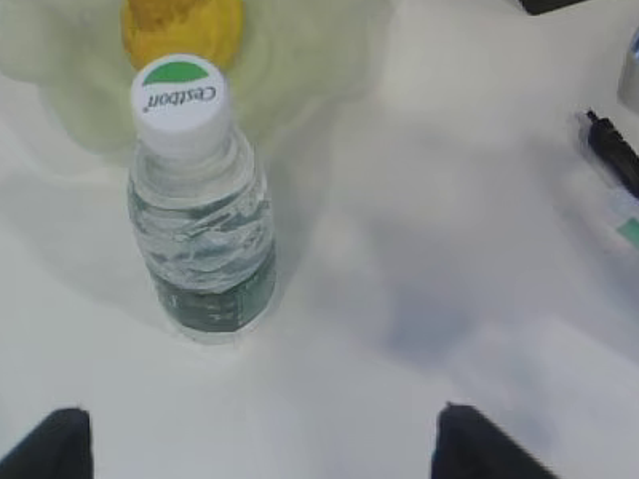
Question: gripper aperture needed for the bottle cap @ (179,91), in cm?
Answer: 3.0 centimetres.

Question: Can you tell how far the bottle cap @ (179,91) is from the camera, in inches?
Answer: 9.8 inches.

